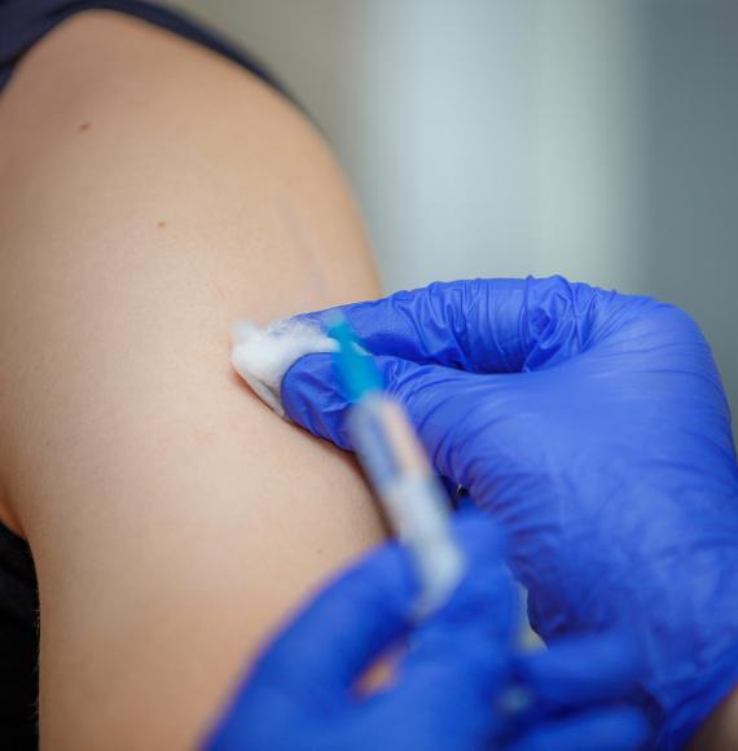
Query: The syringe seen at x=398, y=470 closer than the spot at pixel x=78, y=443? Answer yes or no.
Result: Yes
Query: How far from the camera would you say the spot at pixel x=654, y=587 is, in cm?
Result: 31.0 cm
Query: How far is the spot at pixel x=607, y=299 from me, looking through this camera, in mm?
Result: 372 mm
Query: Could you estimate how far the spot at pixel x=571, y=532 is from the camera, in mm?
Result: 317 mm
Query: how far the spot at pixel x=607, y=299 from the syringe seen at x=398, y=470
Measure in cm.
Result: 13.2 cm
